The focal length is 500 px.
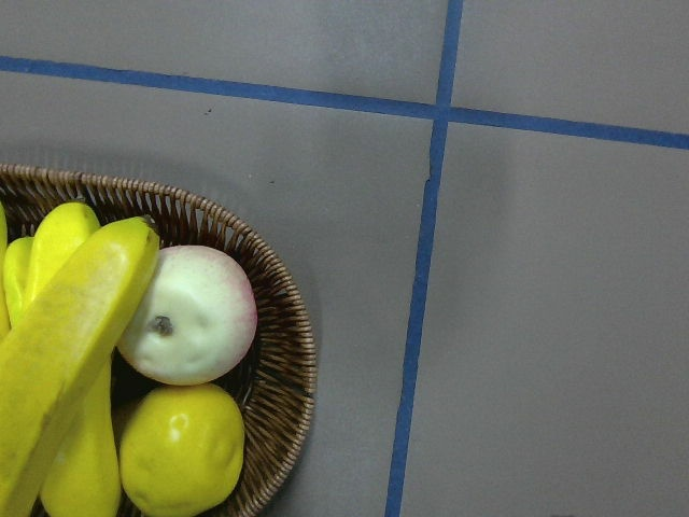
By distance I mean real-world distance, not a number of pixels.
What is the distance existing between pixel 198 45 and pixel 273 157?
0.09m

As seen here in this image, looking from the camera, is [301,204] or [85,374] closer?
[85,374]

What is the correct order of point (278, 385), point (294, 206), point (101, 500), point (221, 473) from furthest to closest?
point (294, 206) > point (278, 385) > point (221, 473) > point (101, 500)

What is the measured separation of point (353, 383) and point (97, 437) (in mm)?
159

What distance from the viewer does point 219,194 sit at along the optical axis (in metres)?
0.34

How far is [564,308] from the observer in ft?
1.12

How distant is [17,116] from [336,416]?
30.2 cm

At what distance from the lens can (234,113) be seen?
0.34 metres

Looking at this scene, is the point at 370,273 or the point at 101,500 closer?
the point at 101,500

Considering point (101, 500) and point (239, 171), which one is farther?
point (239, 171)

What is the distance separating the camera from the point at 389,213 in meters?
0.34

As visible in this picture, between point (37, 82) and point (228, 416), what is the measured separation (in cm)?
26.3

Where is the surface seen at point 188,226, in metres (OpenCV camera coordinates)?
(-0.098, -0.019, 0.311)

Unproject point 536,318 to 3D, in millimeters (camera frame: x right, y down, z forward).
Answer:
(131, 42, 341)

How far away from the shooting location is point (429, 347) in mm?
342

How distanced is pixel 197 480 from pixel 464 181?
0.810 feet

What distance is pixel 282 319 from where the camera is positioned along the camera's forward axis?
30.9 cm

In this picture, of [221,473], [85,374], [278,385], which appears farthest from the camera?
[278,385]

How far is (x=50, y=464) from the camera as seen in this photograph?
23.0 centimetres

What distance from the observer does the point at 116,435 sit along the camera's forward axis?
27.6 cm

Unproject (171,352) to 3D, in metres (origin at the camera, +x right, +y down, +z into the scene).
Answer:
(-0.092, 0.051, 0.264)

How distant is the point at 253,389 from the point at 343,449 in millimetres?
75

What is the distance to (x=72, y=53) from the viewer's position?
0.34m
